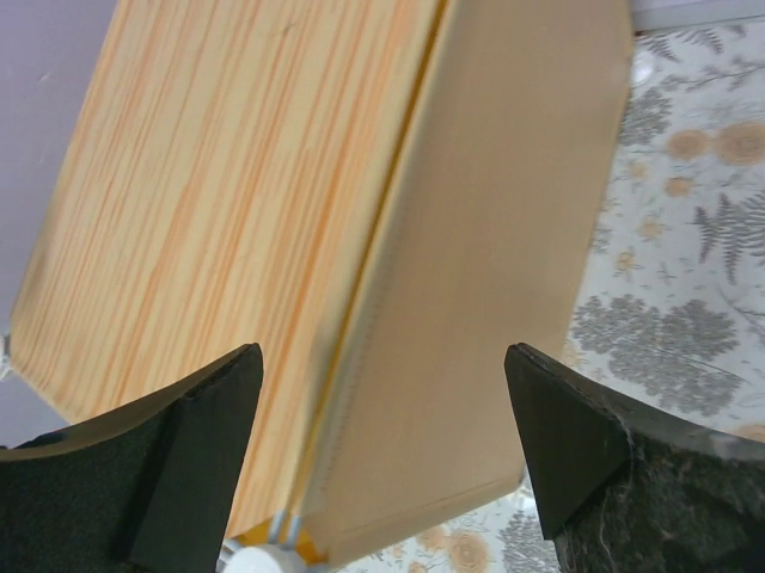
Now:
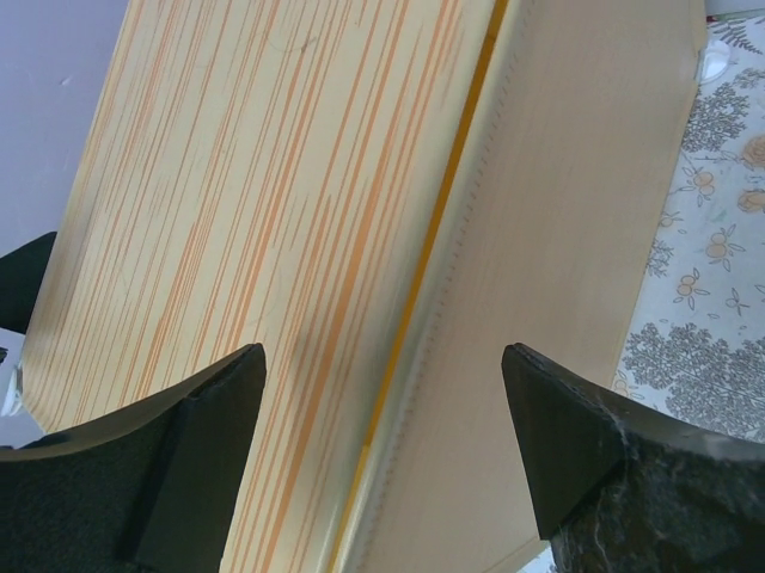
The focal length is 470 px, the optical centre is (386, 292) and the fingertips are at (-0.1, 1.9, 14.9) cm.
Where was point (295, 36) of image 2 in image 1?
[279, 20]
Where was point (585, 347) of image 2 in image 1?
[537, 320]
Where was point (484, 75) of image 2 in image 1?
[426, 68]
